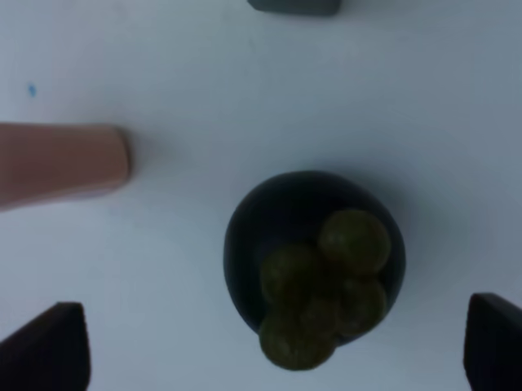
- fingertip distance (the dark mangosteen seen at (314, 261)) (inches): 1.2
- finger alignment to the pink bottle seen at (61, 163) (inches; positive means right and up): (-2.7, 0.8)
- the pink bottle seen at (61, 163) depth (inches): 6.6
